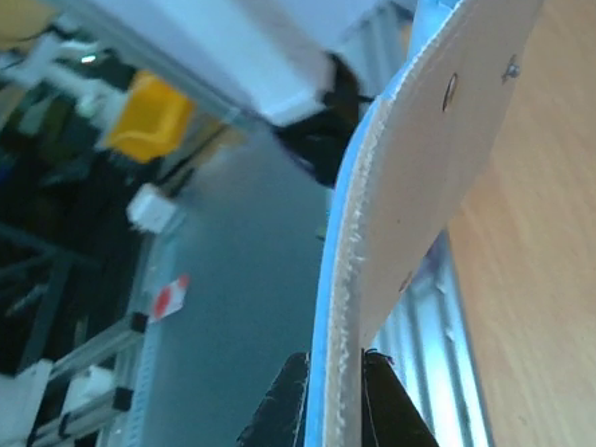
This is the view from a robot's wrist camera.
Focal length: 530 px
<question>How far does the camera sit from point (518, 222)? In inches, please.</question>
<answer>15.9</answer>
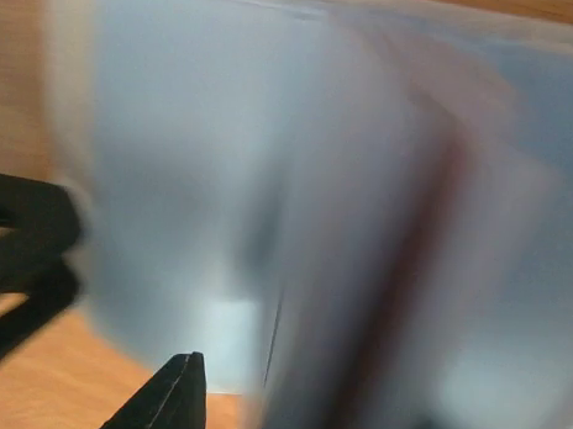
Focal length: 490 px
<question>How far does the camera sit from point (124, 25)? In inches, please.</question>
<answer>4.4</answer>
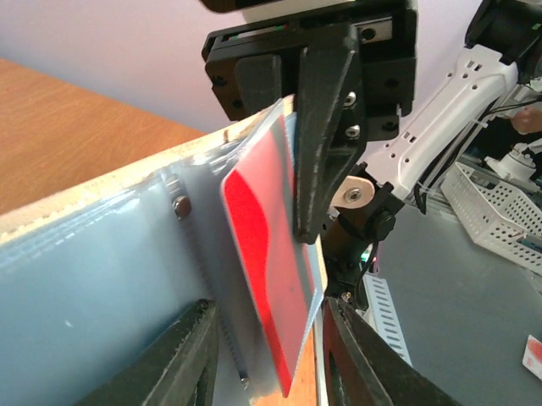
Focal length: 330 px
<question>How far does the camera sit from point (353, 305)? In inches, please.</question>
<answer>17.6</answer>
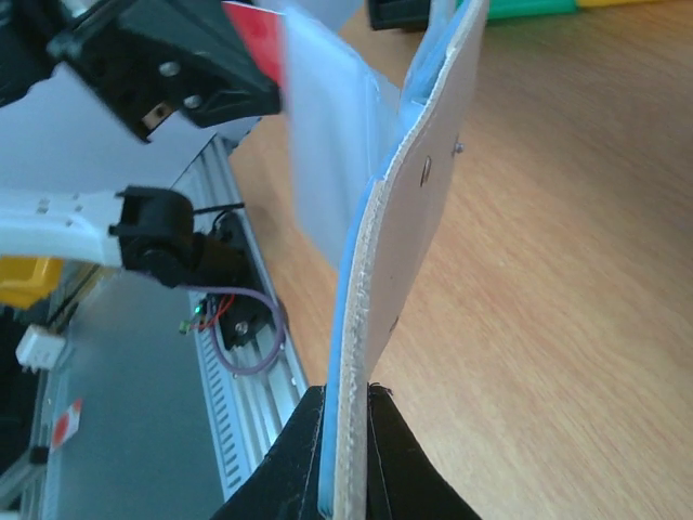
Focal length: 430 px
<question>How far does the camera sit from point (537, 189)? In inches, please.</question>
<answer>12.7</answer>
